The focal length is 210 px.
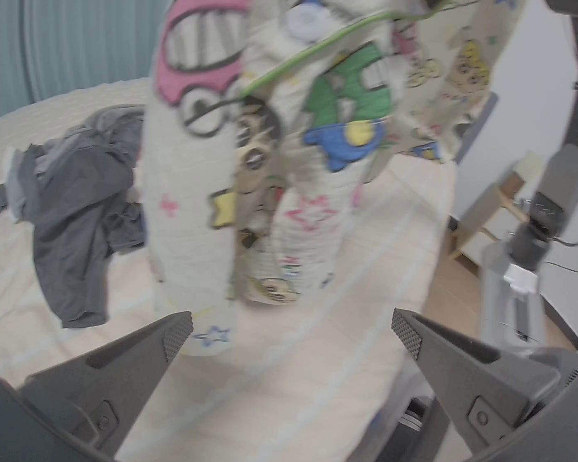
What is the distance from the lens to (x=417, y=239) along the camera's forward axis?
1.481ft

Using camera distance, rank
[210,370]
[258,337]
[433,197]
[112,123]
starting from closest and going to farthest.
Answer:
[210,370] < [258,337] < [112,123] < [433,197]

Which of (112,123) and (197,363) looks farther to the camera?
(112,123)

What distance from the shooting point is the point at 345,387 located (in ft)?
0.759

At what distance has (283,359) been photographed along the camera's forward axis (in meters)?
0.242

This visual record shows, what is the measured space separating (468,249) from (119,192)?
4.722 ft

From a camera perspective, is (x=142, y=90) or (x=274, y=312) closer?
(x=274, y=312)

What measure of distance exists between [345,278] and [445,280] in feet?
3.196

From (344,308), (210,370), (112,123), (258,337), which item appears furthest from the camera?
(112,123)

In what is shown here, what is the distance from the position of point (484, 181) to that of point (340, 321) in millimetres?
1361

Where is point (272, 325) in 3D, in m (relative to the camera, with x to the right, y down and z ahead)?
(-0.021, 0.123, 0.267)

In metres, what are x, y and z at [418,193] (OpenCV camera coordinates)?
(0.394, -0.107, 0.583)

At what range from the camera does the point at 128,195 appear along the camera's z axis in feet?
1.112

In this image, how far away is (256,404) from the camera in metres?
0.201

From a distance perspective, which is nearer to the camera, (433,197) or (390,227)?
(390,227)

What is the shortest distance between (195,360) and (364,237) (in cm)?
35.0

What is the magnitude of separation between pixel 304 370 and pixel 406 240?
345mm

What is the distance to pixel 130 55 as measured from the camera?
801 mm

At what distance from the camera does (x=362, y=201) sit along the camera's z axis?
48.7cm

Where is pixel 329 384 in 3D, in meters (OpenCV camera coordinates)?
(0.048, 0.189, 0.230)

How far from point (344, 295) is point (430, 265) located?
0.247 meters

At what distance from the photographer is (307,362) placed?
9.62 inches

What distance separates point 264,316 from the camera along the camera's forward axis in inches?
10.75
